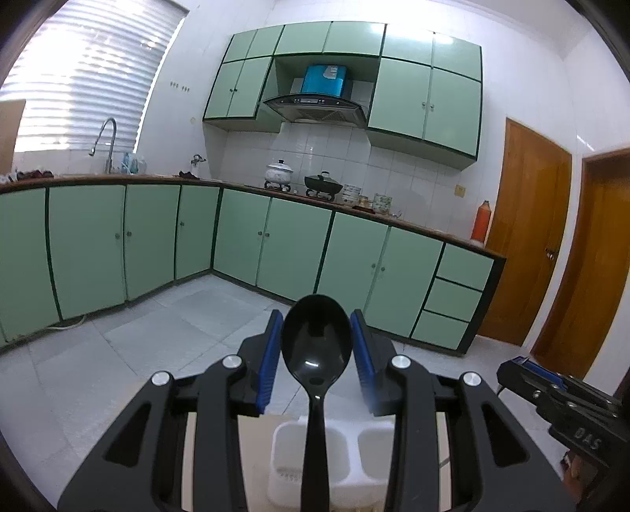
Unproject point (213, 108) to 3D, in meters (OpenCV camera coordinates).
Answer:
(-0.952, -1.381, 1.781)

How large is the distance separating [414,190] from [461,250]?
0.737 metres

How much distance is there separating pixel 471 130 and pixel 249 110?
5.544ft

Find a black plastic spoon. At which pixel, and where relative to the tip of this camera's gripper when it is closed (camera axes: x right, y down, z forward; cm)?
[315,347], offset (0.0, 0.7, -2.2)

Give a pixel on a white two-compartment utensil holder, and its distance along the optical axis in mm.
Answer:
[365, 440], 197 mm

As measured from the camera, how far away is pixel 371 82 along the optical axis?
5.644ft

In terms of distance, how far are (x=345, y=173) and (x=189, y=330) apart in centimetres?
168.3

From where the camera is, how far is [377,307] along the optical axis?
1.543 metres

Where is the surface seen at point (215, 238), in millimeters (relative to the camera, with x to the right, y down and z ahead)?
(-835, -164, 1878)

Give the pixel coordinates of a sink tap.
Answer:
(110, 161)

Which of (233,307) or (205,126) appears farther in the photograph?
(205,126)

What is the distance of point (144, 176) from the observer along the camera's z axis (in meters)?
1.099

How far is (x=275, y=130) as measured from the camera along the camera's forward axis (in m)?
2.053

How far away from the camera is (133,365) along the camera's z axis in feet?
2.545

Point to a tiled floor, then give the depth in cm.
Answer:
(177, 315), 125.6 cm

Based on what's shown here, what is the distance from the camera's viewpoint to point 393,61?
49.01 inches

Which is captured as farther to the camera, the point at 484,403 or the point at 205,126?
the point at 205,126

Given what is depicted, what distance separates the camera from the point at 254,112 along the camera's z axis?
1.667 metres

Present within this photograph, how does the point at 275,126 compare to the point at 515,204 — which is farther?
the point at 275,126

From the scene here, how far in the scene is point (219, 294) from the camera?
1.659 m

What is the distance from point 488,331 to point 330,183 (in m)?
1.957
